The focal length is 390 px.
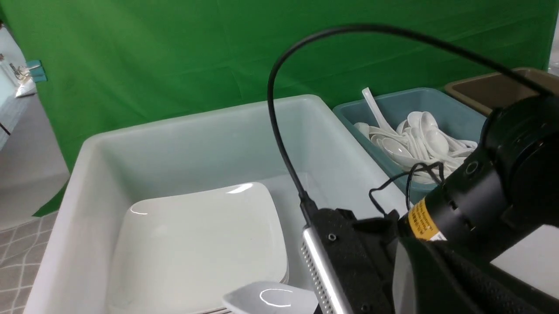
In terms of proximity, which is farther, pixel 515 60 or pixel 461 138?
pixel 515 60

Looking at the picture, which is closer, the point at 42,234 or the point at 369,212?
the point at 369,212

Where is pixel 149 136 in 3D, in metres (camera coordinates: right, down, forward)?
(-0.218, -0.043, 0.655)

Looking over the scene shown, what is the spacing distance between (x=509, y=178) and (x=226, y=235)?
43.5 centimetres

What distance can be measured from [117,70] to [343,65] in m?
0.40

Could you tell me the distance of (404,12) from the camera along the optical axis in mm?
728

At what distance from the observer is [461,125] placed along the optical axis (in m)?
0.73

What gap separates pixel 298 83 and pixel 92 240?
1.419 ft

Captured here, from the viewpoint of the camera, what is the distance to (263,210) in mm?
619

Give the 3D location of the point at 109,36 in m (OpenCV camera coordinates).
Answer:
(-0.261, -0.192, 0.606)

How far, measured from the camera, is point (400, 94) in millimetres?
799

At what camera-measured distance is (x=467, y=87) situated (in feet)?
2.72

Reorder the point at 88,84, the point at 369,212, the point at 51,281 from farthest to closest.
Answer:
the point at 88,84 > the point at 369,212 > the point at 51,281

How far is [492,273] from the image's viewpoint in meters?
0.09

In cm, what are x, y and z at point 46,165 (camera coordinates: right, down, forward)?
(-52.3, 0.8, 88.6)

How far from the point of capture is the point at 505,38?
32.50 inches

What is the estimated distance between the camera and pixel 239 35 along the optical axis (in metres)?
0.66

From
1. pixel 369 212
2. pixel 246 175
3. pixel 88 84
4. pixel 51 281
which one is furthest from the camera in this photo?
pixel 246 175

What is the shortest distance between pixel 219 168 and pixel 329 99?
25.5 cm

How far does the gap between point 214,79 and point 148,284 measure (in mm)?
350

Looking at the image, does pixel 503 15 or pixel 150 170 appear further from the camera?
pixel 503 15

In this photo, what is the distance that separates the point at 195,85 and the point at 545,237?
58.2 centimetres

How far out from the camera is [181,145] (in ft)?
2.21
